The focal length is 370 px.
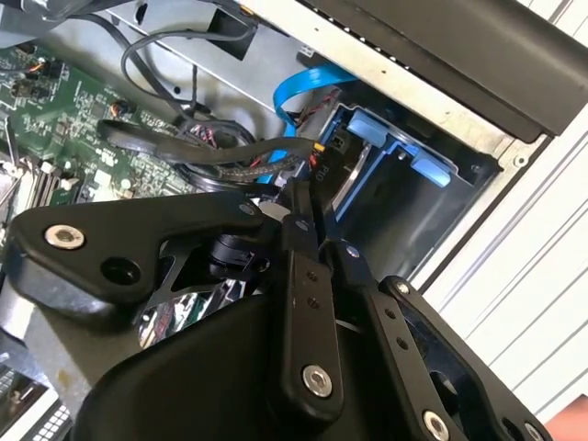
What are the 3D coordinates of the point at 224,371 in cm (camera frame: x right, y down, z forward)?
(-1.3, 2.9, 6.8)

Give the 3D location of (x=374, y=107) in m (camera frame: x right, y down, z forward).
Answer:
(0.034, -0.047, 0.152)

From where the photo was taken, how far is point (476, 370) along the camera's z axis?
0.09 metres

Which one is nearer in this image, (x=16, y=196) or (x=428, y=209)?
(x=428, y=209)

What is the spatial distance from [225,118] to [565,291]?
0.33 m

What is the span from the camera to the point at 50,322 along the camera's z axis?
0.07 metres

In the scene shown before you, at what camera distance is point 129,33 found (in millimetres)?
283

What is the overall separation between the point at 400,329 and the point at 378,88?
0.09m

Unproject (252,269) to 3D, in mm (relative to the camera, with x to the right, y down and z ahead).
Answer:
(-12, 15, 110)

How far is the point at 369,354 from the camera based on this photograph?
0.280ft

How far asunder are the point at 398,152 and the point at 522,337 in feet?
0.89

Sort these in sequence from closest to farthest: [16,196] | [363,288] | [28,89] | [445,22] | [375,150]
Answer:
1. [363,288]
2. [445,22]
3. [375,150]
4. [28,89]
5. [16,196]

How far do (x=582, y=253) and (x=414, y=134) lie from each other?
0.26 m

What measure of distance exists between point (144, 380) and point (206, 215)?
1.97 inches

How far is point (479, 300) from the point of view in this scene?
33.4cm

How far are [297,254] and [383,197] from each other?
0.19m

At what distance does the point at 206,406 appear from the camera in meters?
0.06

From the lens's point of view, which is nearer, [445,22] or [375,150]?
[445,22]

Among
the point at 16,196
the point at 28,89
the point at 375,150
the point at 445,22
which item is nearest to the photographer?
the point at 445,22

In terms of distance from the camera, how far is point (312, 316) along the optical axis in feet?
0.26

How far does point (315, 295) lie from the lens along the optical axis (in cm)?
8.8

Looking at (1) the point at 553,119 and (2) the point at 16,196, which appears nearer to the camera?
(1) the point at 553,119

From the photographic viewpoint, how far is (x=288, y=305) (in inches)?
3.17
